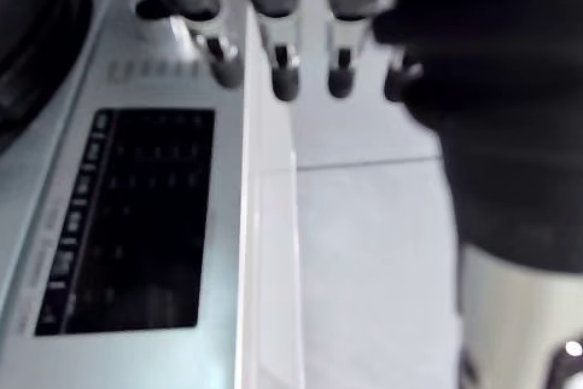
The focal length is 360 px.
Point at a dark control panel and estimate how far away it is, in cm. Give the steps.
Position in the image: (128, 221)
Edge pixels: (66, 217), (204, 229)
Apparent size = √((204 - 66)² + (229 - 217)²) = 139 px
Physical size ≈ 8.9 cm
Depth = focal length · physical size / apparent size = 360 · 8.9 / 139 = 23.1 cm
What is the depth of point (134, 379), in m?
0.187
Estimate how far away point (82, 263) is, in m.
0.217
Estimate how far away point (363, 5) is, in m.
0.119
